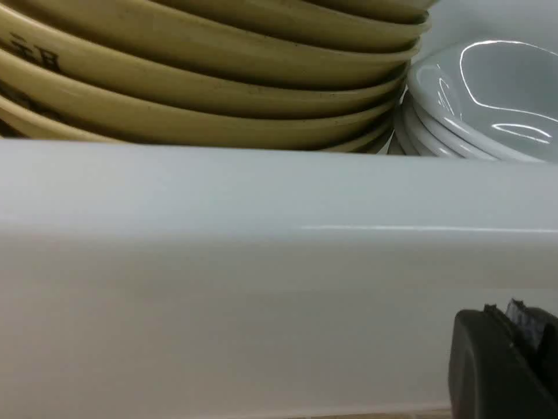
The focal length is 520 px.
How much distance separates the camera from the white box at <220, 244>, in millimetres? 111 mm
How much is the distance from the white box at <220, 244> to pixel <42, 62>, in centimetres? 11.9 cm
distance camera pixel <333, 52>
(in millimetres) 188 mm
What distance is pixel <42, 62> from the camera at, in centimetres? 18.7 cm
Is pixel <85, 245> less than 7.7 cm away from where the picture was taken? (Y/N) N
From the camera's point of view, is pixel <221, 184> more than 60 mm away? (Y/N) Y
